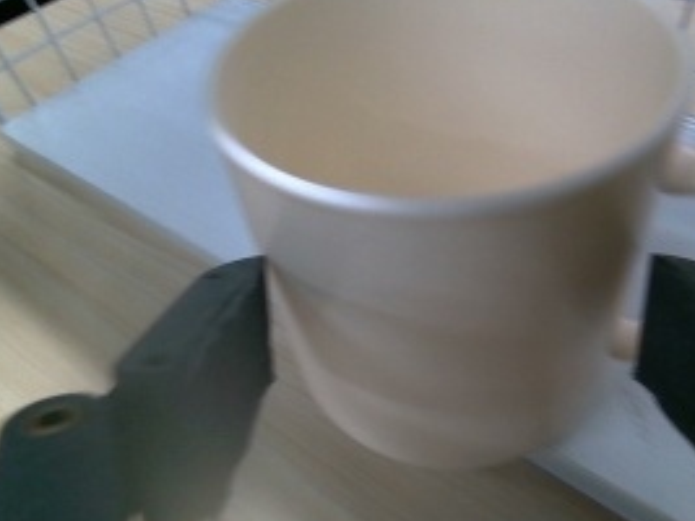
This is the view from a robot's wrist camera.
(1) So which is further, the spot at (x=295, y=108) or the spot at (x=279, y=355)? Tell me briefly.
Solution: The spot at (x=279, y=355) sits farther back.
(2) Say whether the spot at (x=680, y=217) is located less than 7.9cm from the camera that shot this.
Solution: no
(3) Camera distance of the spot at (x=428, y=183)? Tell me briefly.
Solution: I'd estimate 16.1cm.
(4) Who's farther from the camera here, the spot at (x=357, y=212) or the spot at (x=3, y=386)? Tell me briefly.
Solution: Farther: the spot at (x=3, y=386)
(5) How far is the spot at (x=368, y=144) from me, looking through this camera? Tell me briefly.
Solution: Looks like 15.2cm.
